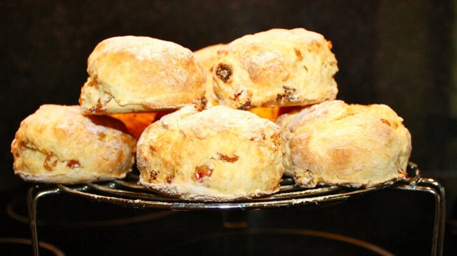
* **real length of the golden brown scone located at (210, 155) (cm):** 7
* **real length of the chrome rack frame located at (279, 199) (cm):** 21
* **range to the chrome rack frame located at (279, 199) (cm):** 34
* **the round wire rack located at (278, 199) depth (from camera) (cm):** 34
